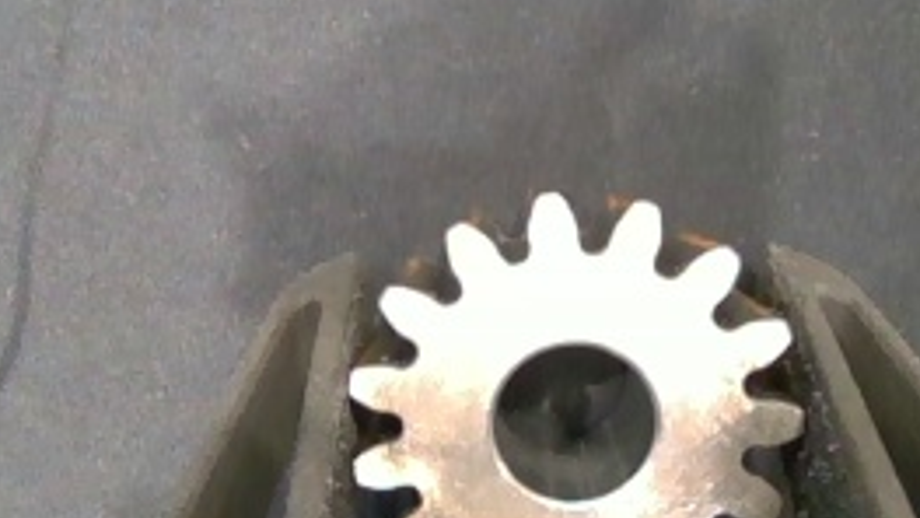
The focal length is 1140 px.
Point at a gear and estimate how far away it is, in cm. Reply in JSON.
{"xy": [564, 309], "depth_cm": 10.2}
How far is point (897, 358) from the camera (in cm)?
9.9
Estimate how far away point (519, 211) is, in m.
0.12
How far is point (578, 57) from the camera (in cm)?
12.2
